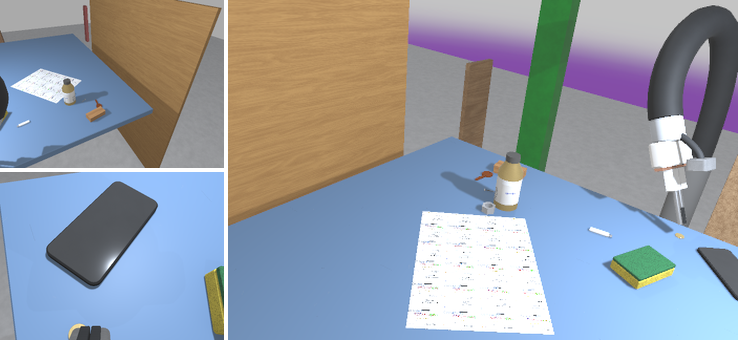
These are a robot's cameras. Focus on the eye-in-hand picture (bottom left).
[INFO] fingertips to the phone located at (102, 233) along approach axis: 79 millimetres
